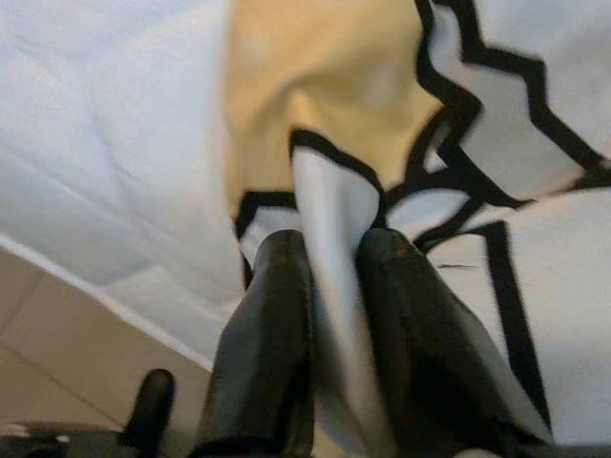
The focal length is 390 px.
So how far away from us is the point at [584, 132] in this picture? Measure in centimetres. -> 9.9 cm
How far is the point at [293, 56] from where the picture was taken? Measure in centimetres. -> 9.1 cm
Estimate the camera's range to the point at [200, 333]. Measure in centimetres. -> 17.0 cm
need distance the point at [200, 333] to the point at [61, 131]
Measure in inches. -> 4.2 in
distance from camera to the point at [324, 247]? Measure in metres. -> 0.075 m
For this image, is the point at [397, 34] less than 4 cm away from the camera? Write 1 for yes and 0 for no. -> 0
